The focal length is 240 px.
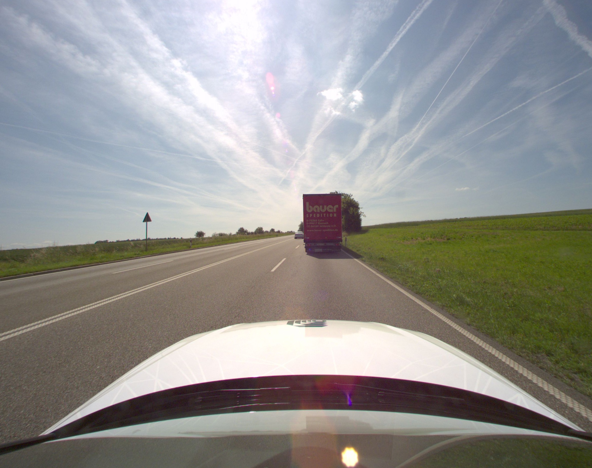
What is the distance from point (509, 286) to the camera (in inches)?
247

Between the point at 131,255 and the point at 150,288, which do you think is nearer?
the point at 150,288

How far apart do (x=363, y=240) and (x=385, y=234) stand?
24.0ft

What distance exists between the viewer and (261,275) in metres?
8.37

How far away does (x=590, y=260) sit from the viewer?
29.3 ft

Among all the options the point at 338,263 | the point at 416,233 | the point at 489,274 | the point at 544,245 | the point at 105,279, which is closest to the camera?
the point at 489,274

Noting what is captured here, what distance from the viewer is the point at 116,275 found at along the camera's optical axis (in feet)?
30.7

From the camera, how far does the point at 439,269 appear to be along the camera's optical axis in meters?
9.14

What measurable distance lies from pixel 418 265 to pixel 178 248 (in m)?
20.2

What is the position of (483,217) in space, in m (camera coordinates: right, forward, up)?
(42.27, 52.76, 3.72)

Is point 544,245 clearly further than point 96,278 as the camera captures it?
Yes

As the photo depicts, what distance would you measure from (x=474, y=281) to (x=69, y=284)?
12440 millimetres

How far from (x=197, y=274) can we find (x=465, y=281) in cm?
874

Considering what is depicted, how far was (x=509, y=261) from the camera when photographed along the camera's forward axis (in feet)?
31.5

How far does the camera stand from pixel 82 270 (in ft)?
37.8

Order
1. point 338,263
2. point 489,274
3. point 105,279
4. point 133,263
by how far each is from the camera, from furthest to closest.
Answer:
point 133,263 > point 338,263 > point 105,279 > point 489,274

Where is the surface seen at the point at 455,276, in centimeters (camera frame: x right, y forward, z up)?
(510, 755, -133)

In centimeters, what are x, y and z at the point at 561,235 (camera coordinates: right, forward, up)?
(2025, 1776, -15)

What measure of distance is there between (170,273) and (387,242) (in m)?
21.3

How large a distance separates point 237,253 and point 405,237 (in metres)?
21.0

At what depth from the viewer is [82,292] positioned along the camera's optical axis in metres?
6.66

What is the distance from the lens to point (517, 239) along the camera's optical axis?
18922 millimetres
